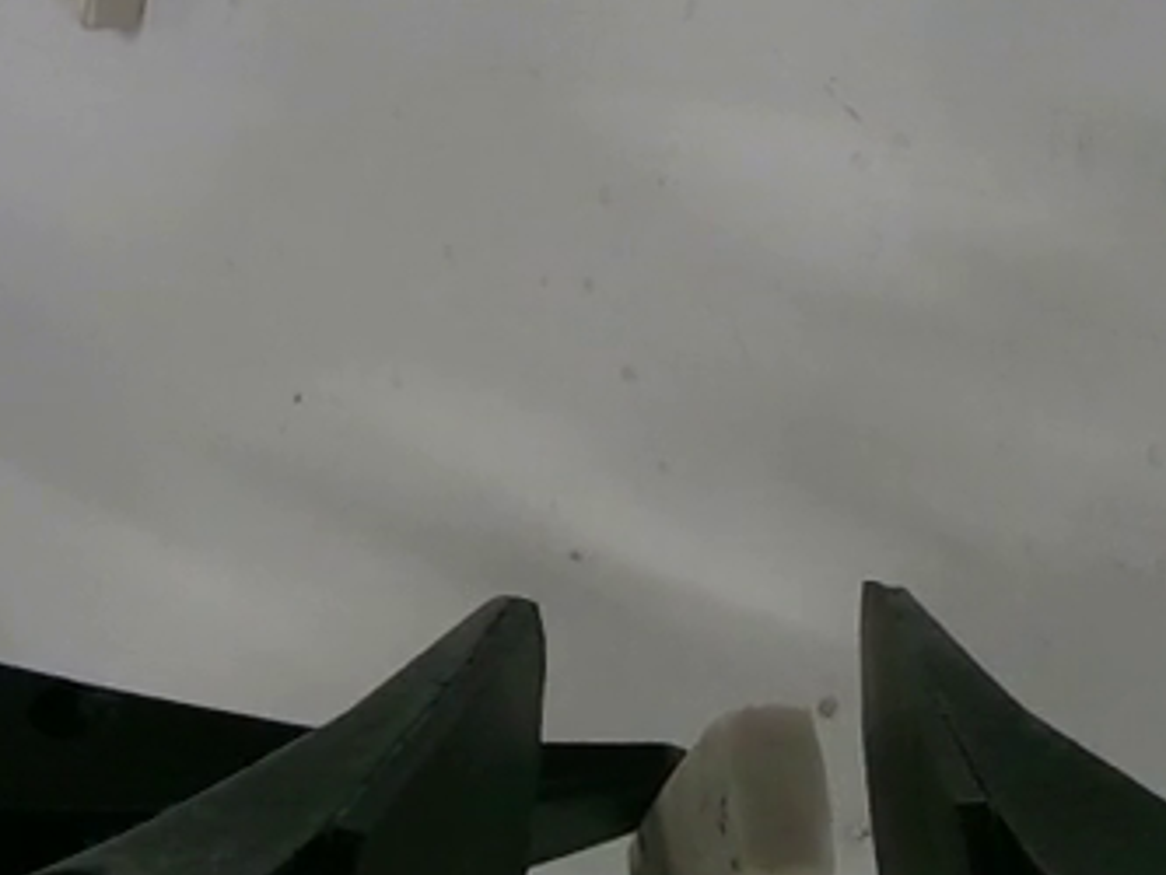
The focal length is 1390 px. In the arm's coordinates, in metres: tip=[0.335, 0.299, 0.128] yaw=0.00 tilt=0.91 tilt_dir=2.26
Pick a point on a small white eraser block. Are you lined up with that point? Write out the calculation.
Small white eraser block: pixel (737, 834)
Going straight down, the gripper lands at: (1107, 448)
Offset right in the image: about 0.000 m
Offset up in the image: about -0.027 m
Image right, in the arm's axes = (cos(yaw), sin(yaw)) = (cos(0.00), sin(0.00)) = (1.000, 0.000)
Image up, in the arm's axes = (-sin(yaw), cos(yaw)) = (0.000, 1.000)
Move = offset right * image right + offset up * image up = 0.000 * (1.000, 0.000) + (-0.027) * (0.000, 1.000) = (0.000, -0.027) m
New position = tip + move = (0.335, 0.299) + (0.000, -0.027) = (0.335, 0.272) m
Distance to move = sqrt(0.000^2 + (-0.027)^2) = 0.027 m
Lined up (within 0.02 m)? 0.027 >= 0.02, so no
